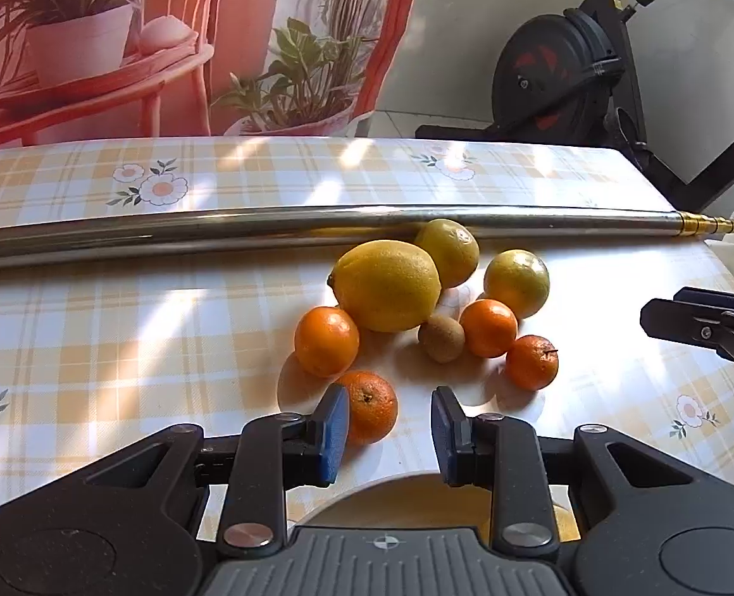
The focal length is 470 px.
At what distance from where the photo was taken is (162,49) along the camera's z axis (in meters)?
0.532

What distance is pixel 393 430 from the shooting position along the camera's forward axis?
256mm

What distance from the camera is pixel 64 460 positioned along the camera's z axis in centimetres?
19.5

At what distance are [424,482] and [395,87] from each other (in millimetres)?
1451

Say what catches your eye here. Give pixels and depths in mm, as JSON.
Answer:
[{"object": "cream plate", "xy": [397, 495], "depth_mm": 207}, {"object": "long steel pole", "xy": [270, 229], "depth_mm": 303}, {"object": "brown kiwi", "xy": [442, 338], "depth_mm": 278}, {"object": "exercise bike", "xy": [618, 59], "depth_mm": 938}, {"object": "big yellow citrus", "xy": [385, 285], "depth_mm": 266}]

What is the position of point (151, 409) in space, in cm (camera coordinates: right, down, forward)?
(-11.5, 5.9, 22.9)

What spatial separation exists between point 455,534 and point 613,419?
0.281 m

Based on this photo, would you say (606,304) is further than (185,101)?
No

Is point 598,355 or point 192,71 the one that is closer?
point 598,355

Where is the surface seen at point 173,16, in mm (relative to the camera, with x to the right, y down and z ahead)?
(-263, -371, 510)

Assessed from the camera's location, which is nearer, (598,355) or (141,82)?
(598,355)

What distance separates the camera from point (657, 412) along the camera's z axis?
300 millimetres

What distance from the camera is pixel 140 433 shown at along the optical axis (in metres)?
0.218

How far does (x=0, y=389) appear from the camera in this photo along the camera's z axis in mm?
205

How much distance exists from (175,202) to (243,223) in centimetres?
7.8

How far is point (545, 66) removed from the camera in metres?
1.155

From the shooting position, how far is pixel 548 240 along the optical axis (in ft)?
1.315

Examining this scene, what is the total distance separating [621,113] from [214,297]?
87.1 centimetres
